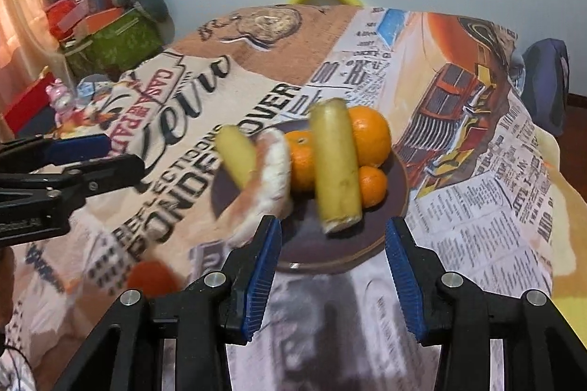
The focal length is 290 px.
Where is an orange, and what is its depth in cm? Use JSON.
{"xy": [372, 134], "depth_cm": 26.8}
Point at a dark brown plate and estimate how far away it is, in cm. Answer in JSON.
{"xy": [311, 251], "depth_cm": 23.4}
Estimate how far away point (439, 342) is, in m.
0.06
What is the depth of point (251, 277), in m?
0.08
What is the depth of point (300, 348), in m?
0.18
